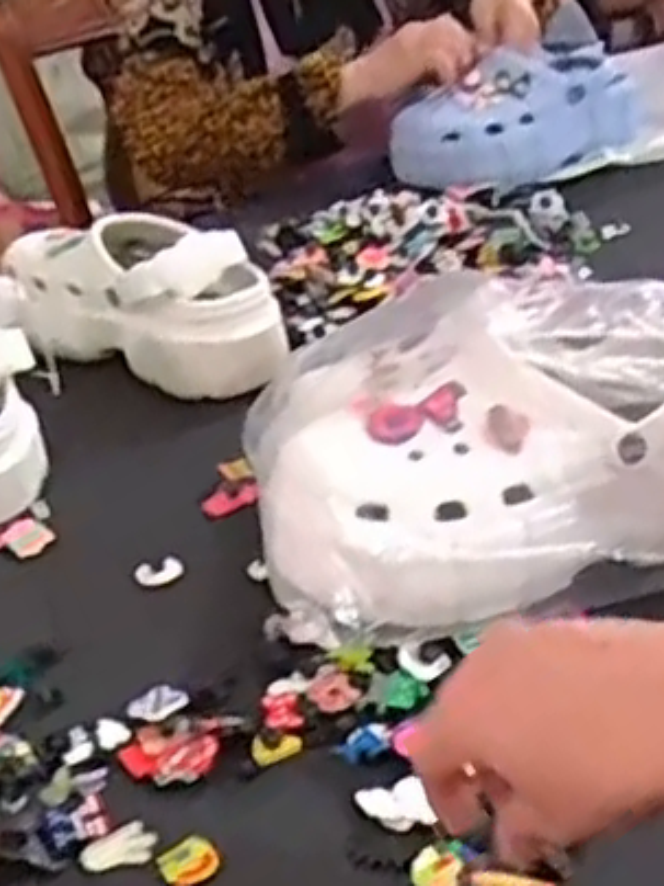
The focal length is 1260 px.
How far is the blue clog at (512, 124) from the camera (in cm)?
122.4
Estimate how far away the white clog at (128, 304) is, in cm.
91.8
